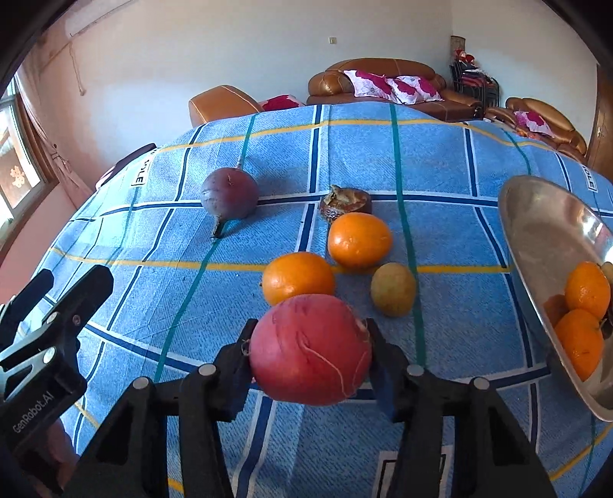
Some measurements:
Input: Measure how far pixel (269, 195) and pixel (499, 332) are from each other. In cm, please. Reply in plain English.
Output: Pixel (269, 195) and pixel (499, 332) are 22.0 centimeters apart.
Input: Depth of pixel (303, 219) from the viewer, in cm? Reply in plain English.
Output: Pixel (303, 219) lies at roughly 19.4 centimeters from the camera.
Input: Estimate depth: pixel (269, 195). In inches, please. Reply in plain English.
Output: In this image, the depth of pixel (269, 195) is roughly 8.6 inches.
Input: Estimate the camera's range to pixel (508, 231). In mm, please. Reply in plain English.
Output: The range from the camera to pixel (508, 231) is 105 millimeters.
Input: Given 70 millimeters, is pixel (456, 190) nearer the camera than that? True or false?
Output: false
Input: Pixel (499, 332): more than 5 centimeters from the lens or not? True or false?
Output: true
